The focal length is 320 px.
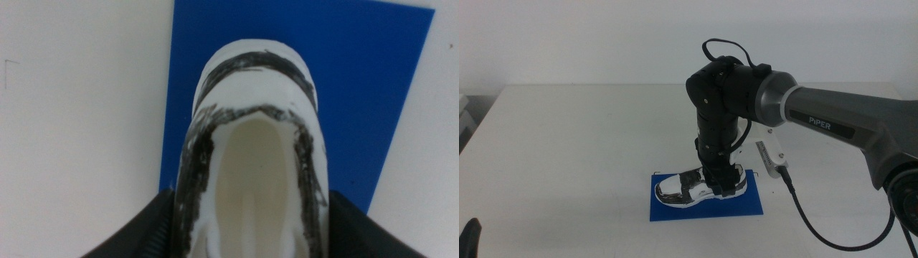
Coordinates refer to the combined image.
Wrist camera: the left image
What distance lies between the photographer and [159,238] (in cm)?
9.1

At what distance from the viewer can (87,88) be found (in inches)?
6.48

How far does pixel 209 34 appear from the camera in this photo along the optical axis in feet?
0.478

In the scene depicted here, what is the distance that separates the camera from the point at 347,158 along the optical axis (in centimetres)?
15.5

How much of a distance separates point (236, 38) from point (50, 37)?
0.091m

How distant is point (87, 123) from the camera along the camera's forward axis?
17.2cm

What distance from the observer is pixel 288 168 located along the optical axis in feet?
0.363

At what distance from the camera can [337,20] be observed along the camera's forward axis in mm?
136

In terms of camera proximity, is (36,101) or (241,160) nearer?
(241,160)

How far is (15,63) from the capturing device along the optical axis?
0.166 meters

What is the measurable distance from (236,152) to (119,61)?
83mm

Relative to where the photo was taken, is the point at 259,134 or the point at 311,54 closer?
the point at 259,134

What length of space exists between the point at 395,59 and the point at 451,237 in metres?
0.099

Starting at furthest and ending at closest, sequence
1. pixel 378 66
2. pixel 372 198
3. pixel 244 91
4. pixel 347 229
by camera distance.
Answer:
pixel 372 198 > pixel 378 66 > pixel 244 91 > pixel 347 229

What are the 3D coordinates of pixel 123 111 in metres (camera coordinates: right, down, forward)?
(-0.054, -0.008, 0.166)

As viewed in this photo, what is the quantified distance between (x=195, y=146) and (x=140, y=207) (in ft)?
0.304

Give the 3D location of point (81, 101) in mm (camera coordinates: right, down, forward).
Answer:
(-76, -14, 168)
